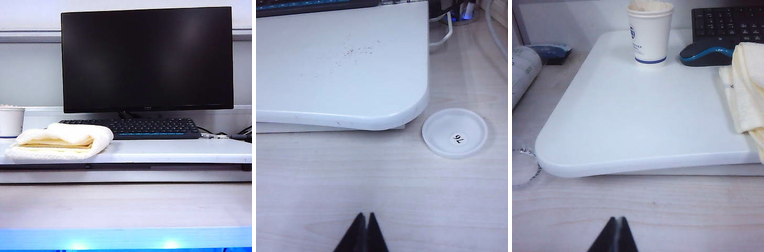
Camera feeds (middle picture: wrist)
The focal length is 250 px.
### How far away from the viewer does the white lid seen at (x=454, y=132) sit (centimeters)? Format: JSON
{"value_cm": 27.7}

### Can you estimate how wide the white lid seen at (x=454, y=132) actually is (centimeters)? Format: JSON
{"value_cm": 7.0}

